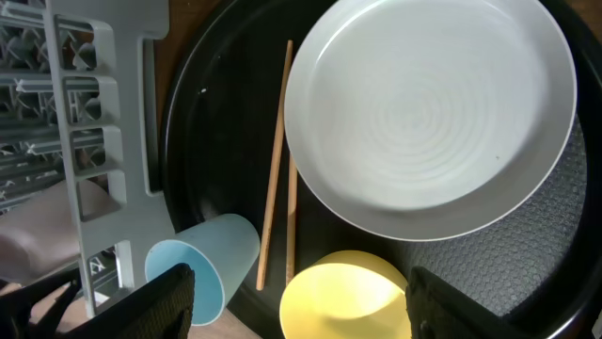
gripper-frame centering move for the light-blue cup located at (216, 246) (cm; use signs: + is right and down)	[-6.6, 8.6]
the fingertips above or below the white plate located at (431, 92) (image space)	below
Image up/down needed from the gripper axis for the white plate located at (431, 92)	up
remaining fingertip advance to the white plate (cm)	15.2
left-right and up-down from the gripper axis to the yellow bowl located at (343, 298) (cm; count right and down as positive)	[4.2, 15.8]
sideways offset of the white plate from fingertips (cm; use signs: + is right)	9.5
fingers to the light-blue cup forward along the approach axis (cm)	12.3
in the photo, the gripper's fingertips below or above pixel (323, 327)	above
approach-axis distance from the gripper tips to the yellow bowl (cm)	13.8
